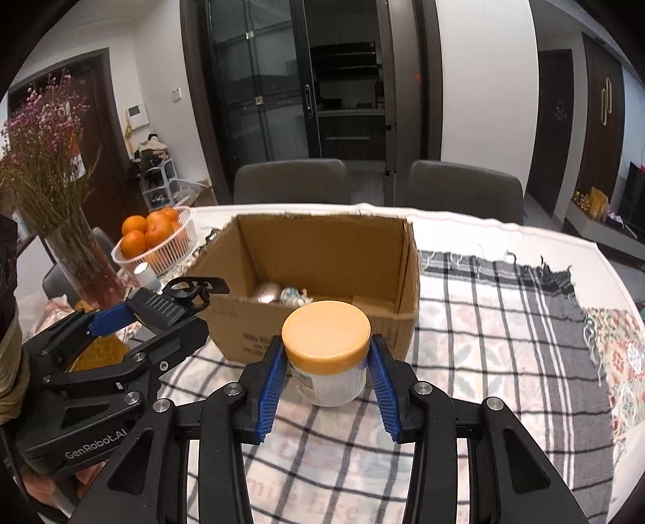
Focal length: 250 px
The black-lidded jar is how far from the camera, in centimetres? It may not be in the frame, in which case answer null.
null

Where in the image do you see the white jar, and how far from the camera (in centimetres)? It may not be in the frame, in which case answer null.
(329, 379), 10.2 centimetres

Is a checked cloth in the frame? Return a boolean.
true

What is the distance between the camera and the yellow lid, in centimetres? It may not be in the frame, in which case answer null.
10.8

